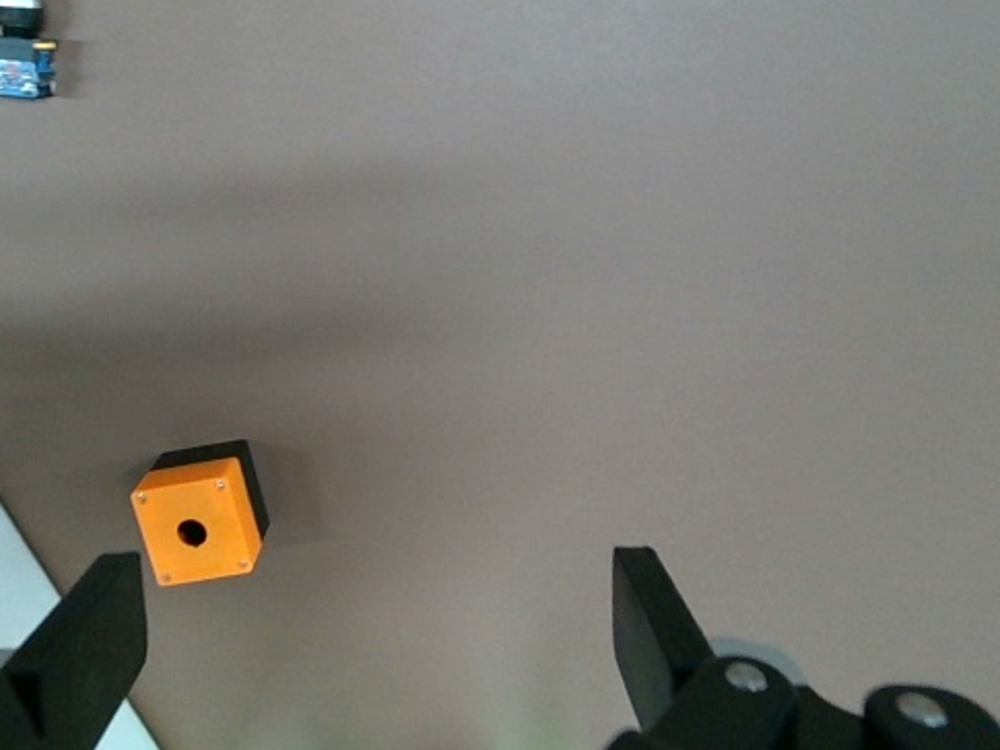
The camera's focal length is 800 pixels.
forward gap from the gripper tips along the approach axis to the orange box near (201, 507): 39.0 cm
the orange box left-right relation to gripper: left
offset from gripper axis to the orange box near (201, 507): left 15.0 cm / down 15.4 cm
